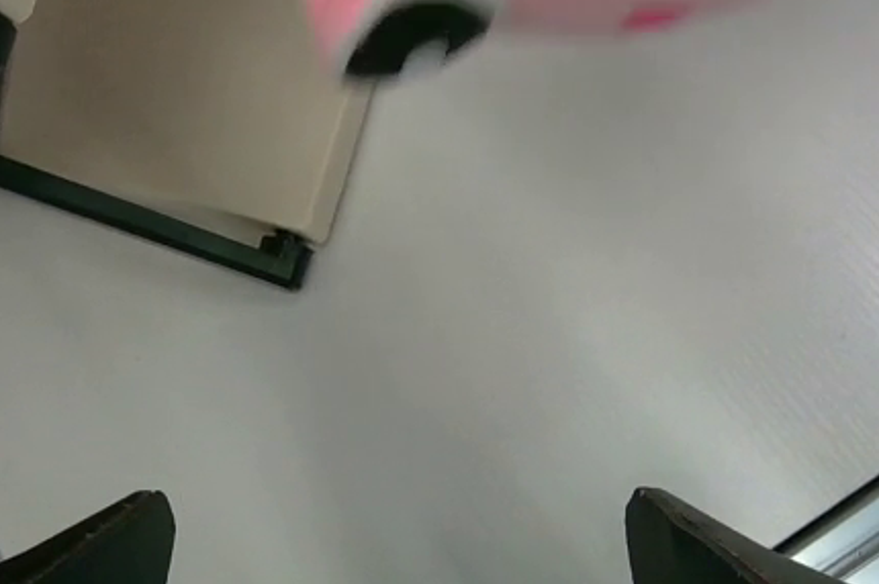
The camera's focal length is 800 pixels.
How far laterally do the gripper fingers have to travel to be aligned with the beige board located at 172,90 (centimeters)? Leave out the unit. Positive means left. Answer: +11.8
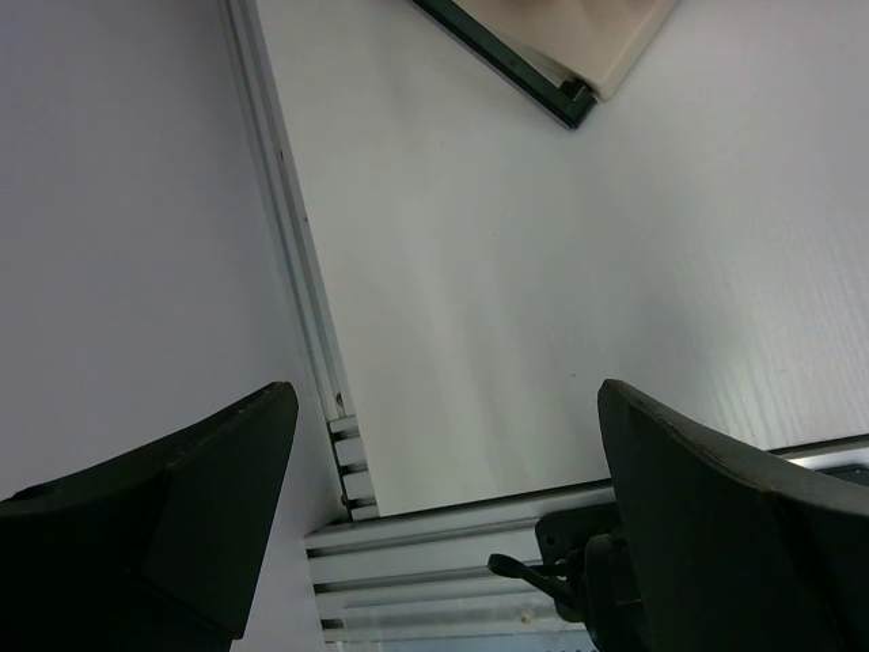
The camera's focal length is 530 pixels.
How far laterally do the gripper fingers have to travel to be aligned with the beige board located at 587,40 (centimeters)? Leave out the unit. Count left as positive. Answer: -8.8
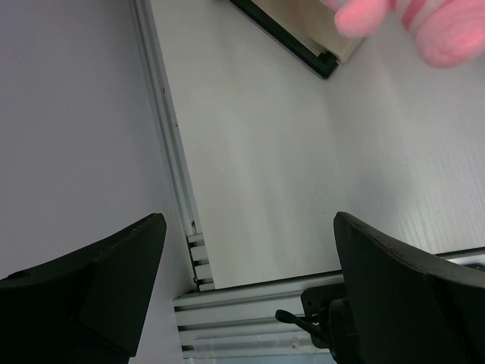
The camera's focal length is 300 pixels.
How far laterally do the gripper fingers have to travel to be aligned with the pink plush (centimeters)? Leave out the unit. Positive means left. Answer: -11.3
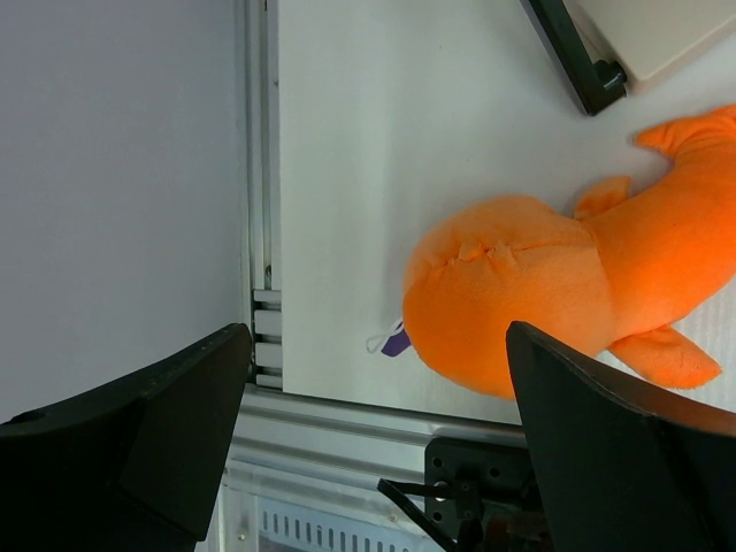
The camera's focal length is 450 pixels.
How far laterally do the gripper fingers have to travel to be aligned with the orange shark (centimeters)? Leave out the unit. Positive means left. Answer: -10.6
